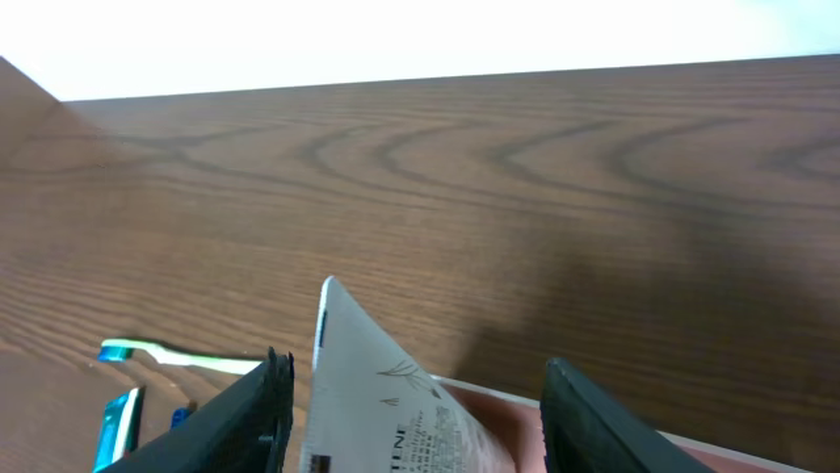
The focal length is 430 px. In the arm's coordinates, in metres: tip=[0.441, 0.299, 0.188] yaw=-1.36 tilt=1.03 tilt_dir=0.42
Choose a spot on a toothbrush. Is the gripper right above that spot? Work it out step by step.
Toothbrush: pixel (118, 347)
Spot straight below the gripper: (521, 461)
Error right in the image ≈ -0.332 m
Error up in the image ≈ 0.091 m
Image right, in the arm's axes = (cos(yaw), sin(yaw)) = (cos(-1.36), sin(-1.36)) = (0.209, -0.978)
Image up, in the arm's axes = (-sin(yaw), cos(yaw)) = (0.978, 0.209)
Move = error right × image right + error up × image up = -0.332 × (0.209, -0.978) + 0.091 × (0.978, 0.209) = (0.020, 0.344) m
New position = tip + move = (0.441, 0.299) + (0.020, 0.344) = (0.461, 0.643) m
Distance to move = √(0.020² + 0.344²) = 0.345 m
Lined up (within 0.02 m)? 0.345 ≥ 0.02, so no
